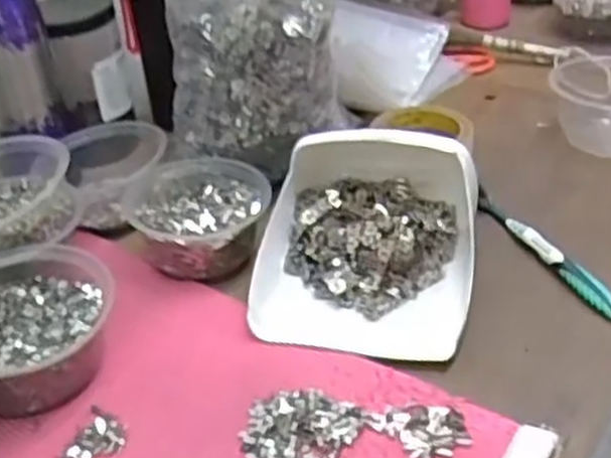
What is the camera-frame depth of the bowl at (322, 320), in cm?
59.2
